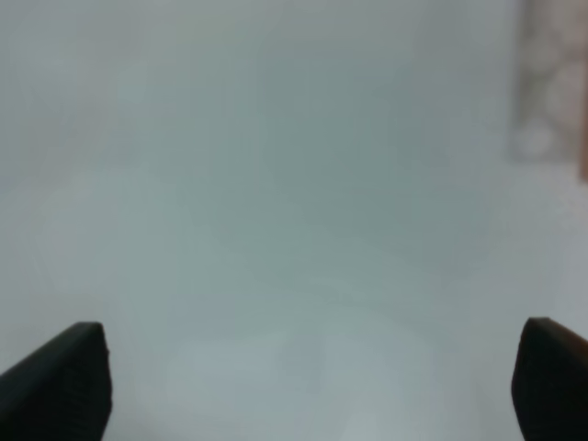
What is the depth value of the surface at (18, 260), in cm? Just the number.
25.8
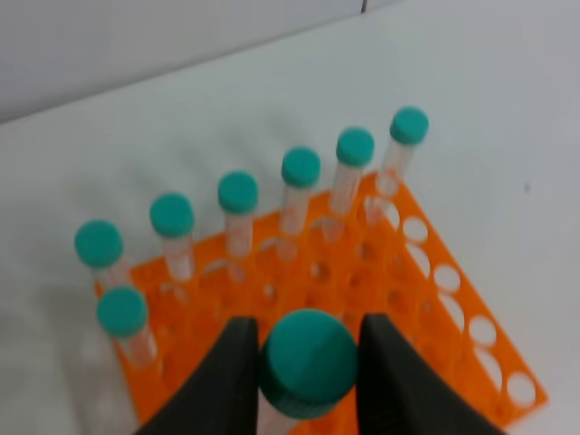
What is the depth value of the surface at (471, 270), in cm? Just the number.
40.1
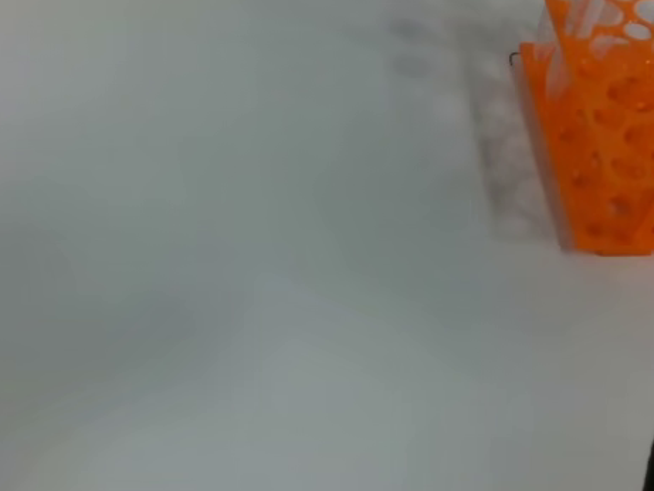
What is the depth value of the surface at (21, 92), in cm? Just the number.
53.7
